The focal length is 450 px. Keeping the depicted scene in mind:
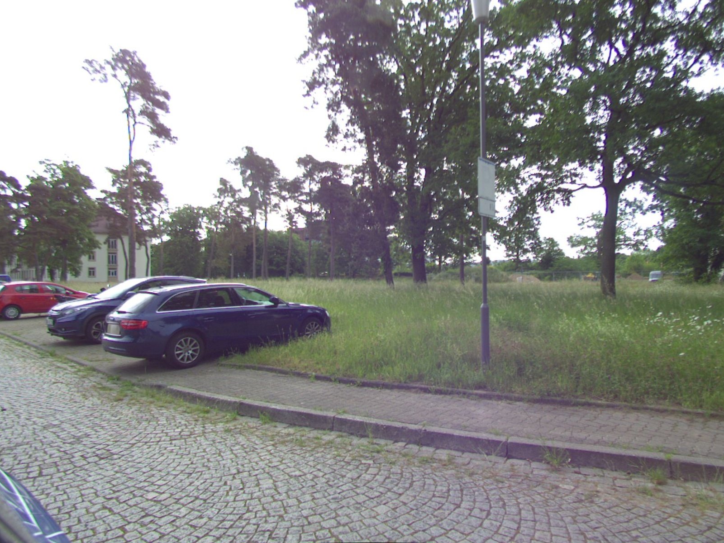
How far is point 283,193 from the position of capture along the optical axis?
6701 centimetres

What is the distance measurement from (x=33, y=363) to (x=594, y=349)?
10.0 metres

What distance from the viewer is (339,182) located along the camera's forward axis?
228 feet

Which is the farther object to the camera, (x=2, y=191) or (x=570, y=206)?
(x=2, y=191)

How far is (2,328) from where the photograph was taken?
15.7 m

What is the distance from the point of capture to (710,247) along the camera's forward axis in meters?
39.0

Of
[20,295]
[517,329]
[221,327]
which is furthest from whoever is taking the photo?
[20,295]

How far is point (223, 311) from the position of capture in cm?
850

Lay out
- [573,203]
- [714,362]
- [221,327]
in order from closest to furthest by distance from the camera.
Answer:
1. [714,362]
2. [221,327]
3. [573,203]

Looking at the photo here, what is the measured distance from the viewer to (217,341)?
838 centimetres

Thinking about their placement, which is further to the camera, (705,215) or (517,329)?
(705,215)

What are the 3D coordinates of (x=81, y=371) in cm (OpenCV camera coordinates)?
(-507, 176, 835)

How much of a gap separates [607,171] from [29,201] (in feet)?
197

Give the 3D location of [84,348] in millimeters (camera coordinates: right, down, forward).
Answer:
(-6604, 1781, 11002)

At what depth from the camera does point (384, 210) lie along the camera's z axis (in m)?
31.4

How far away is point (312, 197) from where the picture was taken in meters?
67.2

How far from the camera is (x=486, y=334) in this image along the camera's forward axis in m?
7.14

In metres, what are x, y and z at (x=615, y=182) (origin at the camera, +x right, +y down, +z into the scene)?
(11.17, -3.81, 19.50)

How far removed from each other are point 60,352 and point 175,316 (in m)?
4.40

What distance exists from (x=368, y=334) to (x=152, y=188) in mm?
63696

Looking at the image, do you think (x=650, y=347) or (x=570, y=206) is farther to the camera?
(x=570, y=206)

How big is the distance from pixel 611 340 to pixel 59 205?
73439 mm

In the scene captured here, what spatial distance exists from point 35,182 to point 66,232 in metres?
14.4
